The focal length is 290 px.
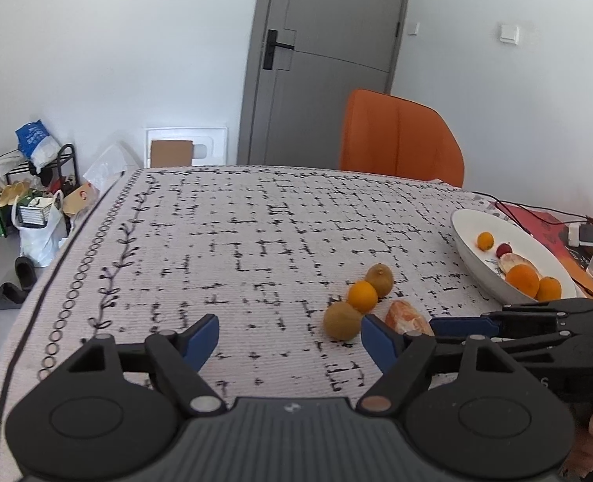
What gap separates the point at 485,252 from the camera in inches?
13.05

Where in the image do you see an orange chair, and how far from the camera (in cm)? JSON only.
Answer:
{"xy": [400, 137], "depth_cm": 80.5}

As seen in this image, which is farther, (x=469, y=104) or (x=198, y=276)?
(x=469, y=104)

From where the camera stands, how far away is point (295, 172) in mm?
457

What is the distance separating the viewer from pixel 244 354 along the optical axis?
0.560ft

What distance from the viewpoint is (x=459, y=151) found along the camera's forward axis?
81.2cm

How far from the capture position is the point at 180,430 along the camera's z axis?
0.157 feet

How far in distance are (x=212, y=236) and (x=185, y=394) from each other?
224 mm

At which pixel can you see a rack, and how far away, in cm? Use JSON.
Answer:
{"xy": [68, 155], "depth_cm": 122.7}

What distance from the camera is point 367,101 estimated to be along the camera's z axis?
708 millimetres

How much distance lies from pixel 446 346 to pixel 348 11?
71.33 inches

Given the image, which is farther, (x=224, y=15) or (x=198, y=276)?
(x=224, y=15)

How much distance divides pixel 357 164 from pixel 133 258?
583mm

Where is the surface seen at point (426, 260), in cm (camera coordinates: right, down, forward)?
(14.1, 2.1, 29.5)

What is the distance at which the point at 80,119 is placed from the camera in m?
1.21

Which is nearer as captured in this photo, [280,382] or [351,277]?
[280,382]

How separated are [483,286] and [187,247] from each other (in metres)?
0.30

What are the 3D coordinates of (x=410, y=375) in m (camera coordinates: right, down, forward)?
(0.032, 0.037, 0.070)

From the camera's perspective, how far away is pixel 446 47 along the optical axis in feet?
3.55
